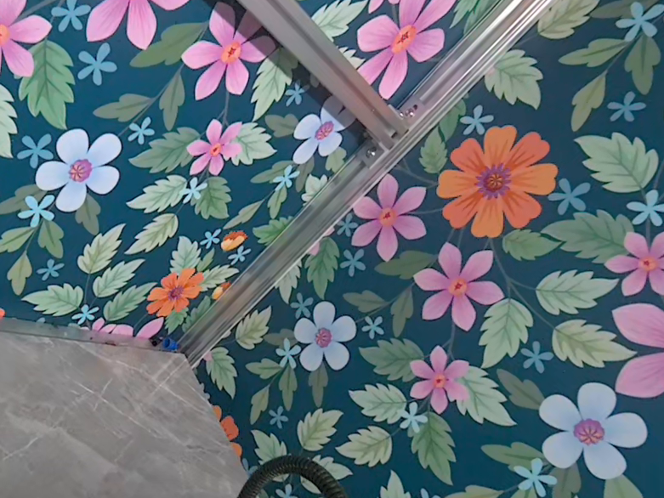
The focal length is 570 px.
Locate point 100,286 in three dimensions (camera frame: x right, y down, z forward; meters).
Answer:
(-0.280, 0.041, 0.648)

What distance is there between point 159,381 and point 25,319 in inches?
7.43

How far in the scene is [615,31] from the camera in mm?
737

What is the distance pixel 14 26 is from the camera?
1.322ft

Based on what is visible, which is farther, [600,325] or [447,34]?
[447,34]

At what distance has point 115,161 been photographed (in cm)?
54.7

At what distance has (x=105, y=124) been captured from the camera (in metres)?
0.511

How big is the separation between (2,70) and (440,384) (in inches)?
22.30

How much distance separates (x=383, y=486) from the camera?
0.724 meters

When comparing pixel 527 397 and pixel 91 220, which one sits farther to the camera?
pixel 527 397

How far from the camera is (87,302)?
65.0 cm

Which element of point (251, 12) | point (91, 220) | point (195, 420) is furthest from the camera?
point (195, 420)

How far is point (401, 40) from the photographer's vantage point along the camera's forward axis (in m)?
0.700

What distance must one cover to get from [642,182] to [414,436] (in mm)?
338

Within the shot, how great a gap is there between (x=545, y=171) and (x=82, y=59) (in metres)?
0.512

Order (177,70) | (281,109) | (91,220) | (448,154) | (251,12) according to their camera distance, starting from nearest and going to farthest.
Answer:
1. (251,12)
2. (177,70)
3. (91,220)
4. (281,109)
5. (448,154)

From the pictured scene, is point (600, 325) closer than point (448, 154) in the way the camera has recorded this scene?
Yes

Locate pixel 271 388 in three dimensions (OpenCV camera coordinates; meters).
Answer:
(-0.090, 0.189, 0.812)

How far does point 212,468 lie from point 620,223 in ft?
1.644

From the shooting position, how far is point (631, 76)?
71.9cm

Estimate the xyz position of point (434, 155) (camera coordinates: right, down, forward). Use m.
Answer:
(0.113, -0.102, 0.788)

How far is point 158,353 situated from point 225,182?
0.245 metres

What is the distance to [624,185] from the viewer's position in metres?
0.697
